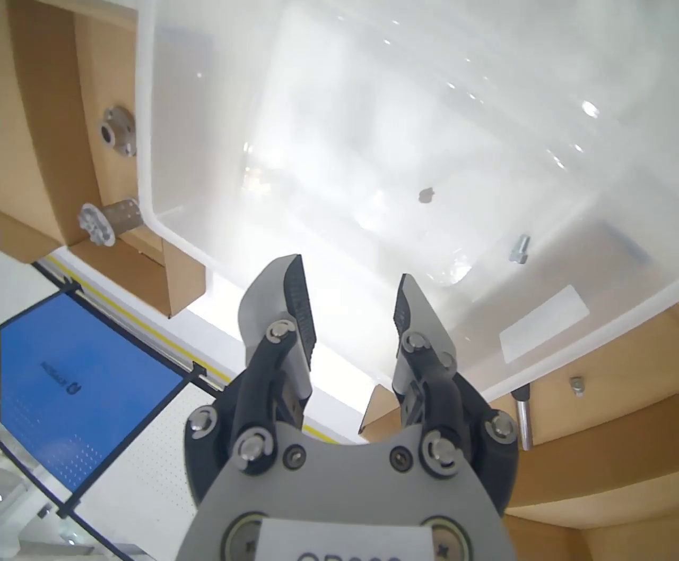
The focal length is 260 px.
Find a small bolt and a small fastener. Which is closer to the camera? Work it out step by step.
Small bolt: at (520, 248), depth: about 19.8 cm
Small fastener: at (576, 384), depth: about 22.7 cm
Compare the depths: 19.8 < 22.7
Answer: small bolt
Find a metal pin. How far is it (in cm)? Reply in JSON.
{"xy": [524, 419], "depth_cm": 26.7}
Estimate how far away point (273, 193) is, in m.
0.250
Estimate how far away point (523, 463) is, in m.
0.289
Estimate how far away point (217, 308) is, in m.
0.401
